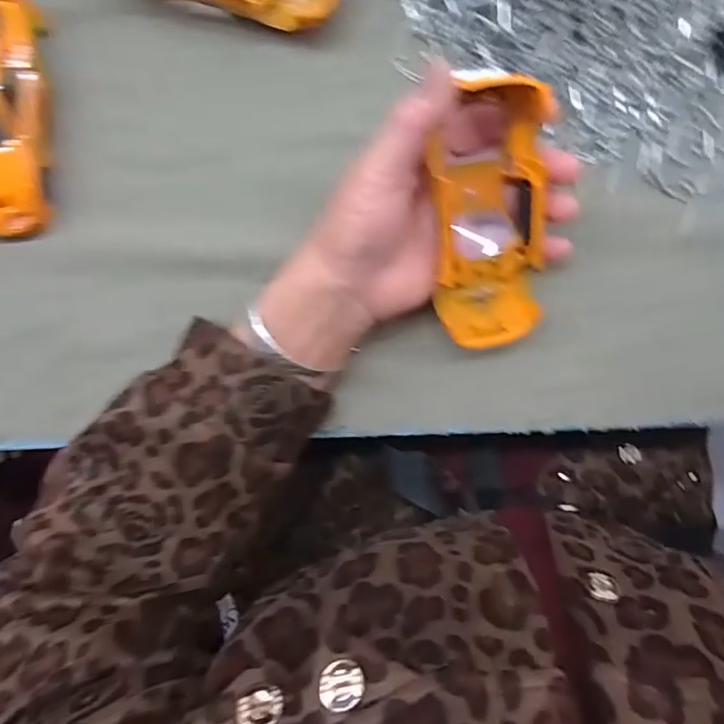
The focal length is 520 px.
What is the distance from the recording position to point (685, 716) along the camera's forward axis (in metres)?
0.185

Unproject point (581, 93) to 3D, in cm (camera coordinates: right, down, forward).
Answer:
(12.0, -14.7, 26.4)

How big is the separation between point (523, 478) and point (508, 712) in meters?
0.188

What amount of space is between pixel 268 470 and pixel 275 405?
0.109 ft

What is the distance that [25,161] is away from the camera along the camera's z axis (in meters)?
0.285

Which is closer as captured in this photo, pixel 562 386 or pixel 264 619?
pixel 264 619

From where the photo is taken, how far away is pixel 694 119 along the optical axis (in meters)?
0.265

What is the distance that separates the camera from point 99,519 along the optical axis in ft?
0.834

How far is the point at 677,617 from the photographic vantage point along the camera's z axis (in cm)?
21.6

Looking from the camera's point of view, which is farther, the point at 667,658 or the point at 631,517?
the point at 631,517

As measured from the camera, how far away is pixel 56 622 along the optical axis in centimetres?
24.0

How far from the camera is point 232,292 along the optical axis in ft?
1.015

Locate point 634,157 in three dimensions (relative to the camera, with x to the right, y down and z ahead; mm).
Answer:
(152, -114, 271)

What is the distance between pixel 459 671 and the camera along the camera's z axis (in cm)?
18.9

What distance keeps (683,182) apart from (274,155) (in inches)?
9.27

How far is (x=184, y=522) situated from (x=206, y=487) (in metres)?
0.019

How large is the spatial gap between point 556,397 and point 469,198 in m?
0.124

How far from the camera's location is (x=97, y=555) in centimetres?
25.2

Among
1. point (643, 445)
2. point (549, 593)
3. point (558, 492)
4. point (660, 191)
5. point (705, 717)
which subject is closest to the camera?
point (705, 717)

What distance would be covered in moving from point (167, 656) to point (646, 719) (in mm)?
187

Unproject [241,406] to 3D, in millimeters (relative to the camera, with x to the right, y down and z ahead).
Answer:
(-56, 20, 257)

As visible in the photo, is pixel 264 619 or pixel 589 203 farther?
pixel 589 203

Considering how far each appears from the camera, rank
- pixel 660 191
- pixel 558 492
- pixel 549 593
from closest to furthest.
pixel 549 593
pixel 660 191
pixel 558 492
